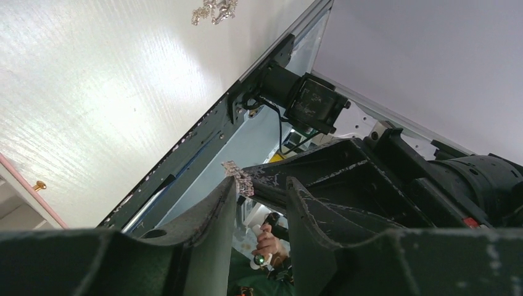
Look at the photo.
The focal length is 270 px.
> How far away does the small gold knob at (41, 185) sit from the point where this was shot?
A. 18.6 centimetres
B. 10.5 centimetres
A
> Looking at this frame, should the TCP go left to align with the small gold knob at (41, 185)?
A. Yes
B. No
A
